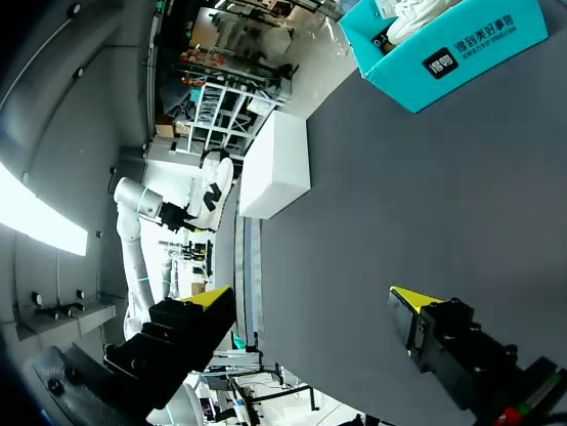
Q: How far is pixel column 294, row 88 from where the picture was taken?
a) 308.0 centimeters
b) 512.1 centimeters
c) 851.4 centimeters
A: a
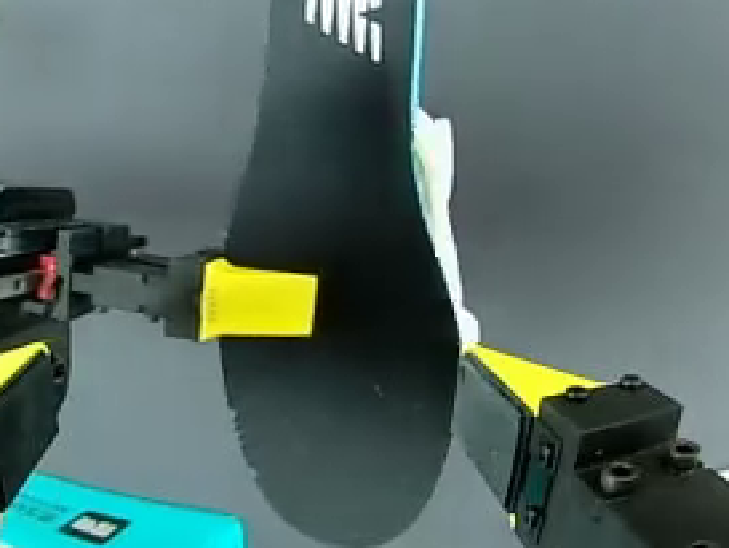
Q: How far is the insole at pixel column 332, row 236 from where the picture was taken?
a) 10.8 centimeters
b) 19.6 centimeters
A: b
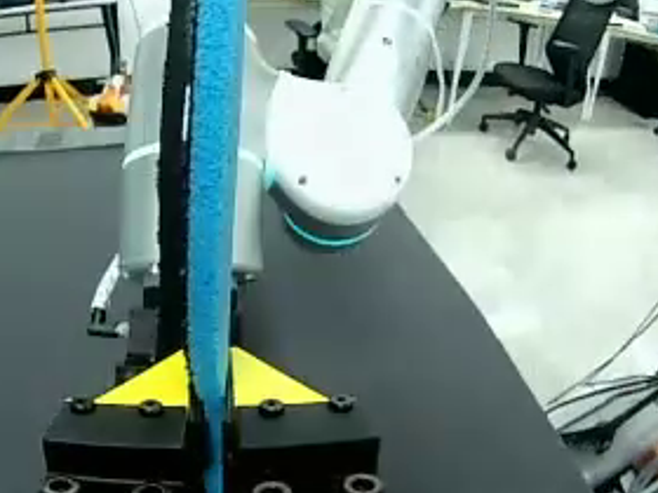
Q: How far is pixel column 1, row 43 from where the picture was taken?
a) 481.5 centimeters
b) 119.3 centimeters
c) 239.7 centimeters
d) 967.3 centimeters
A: c
